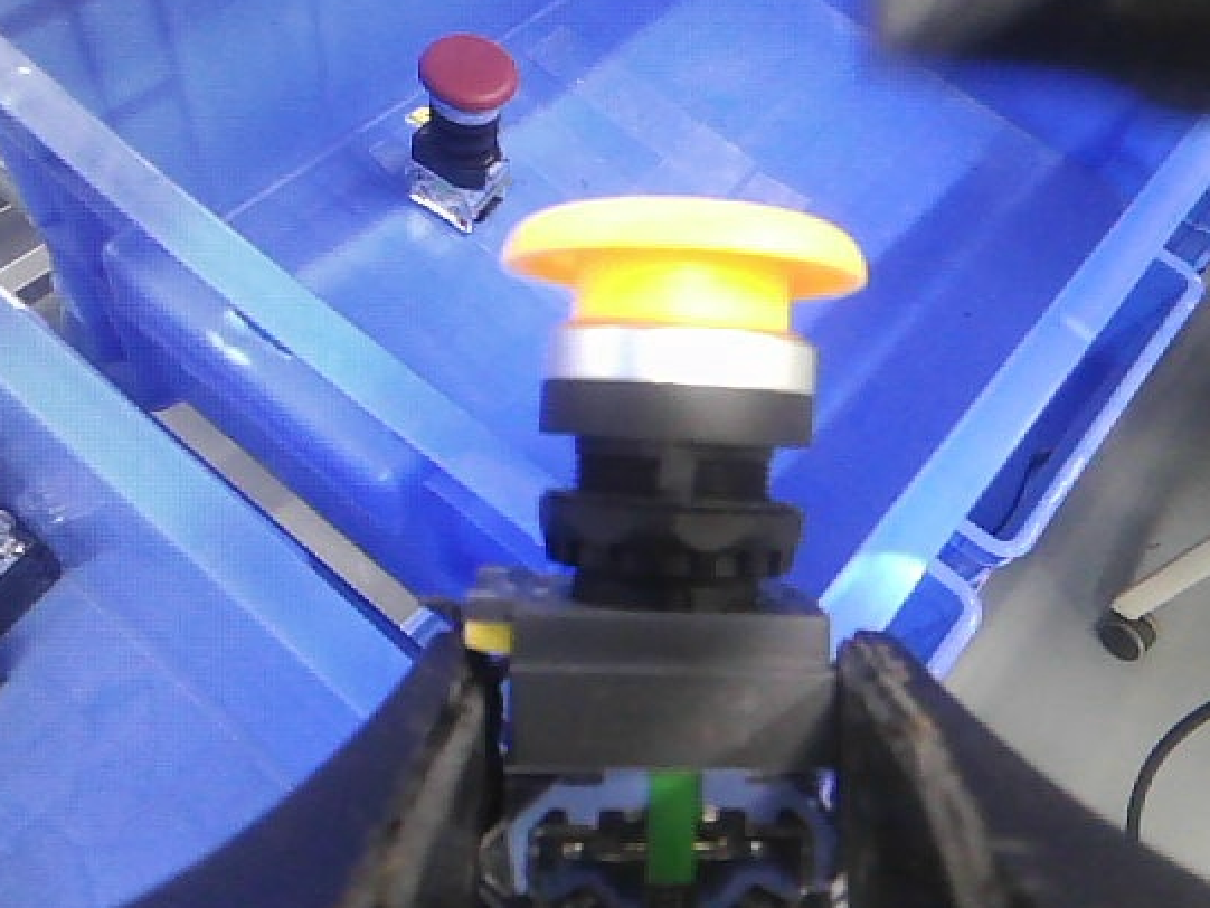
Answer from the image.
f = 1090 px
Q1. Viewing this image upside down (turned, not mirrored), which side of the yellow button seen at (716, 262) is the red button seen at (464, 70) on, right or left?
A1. Right.

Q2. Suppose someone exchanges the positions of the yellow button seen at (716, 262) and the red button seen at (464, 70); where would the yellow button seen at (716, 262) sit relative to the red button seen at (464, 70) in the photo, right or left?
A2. Left.

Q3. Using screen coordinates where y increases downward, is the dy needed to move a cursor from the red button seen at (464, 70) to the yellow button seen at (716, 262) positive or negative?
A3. Positive.

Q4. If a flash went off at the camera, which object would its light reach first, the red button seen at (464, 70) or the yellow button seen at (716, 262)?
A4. The yellow button.

